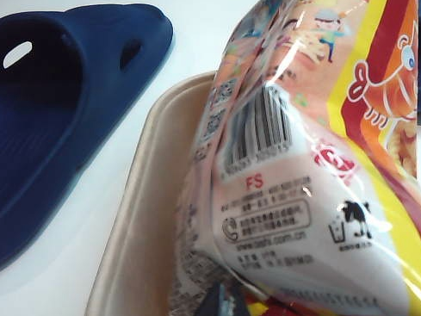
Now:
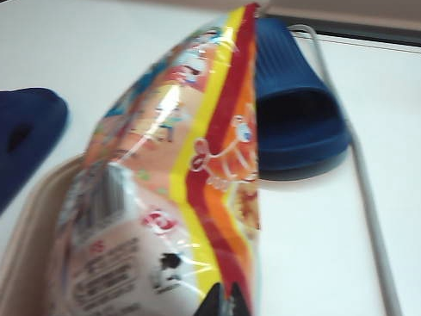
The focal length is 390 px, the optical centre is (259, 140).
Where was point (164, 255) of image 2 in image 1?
[346, 203]
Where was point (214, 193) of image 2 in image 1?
[372, 130]
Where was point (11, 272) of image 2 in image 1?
[136, 192]
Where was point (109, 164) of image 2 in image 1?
[267, 84]
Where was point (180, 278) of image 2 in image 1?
[370, 236]
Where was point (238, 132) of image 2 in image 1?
[403, 56]
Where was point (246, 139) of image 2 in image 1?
[410, 67]
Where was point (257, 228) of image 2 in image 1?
[415, 177]
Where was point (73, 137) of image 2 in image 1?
[178, 59]
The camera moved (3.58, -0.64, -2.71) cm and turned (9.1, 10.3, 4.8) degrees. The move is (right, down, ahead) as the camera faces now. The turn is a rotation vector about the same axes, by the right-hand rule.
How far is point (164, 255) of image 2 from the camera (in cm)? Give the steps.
In image 1: (346, 203)
Lens distortion: small
With the camera's turn undone = (346, 203) rotated by (-9.1, -10.3, -4.8) degrees = (284, 262)
Shift in x = 284 - 164 = 120 px
Pixels from centre = 284 - 259 = 25 px
Depth = (focal length * move right - pixels from centre * move ahead) / shift = (390 * 3.58 - 25 * (-2.71)) / 120 = (1396.2 - (-67.75)) / 120 = 1463.95 / 120 = 12.2 cm
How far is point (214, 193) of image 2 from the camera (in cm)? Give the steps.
In image 1: (372, 130)
Lens distortion: small
With the camera's turn undone = (372, 130) rotated by (-9.1, -10.3, -4.8) degrees = (301, 185)
Shift in x = 301 - 214 = 87 px
Pixels from centre = 301 - 259 = 42 px
Depth = (focal length * move right - pixels from centre * move ahead) / shift = (390 * 3.58 - 42 * (-2.71)) / 87 = (1396.2 - (-113.82)) / 87 = 1510.02 / 87 = 17.4 cm
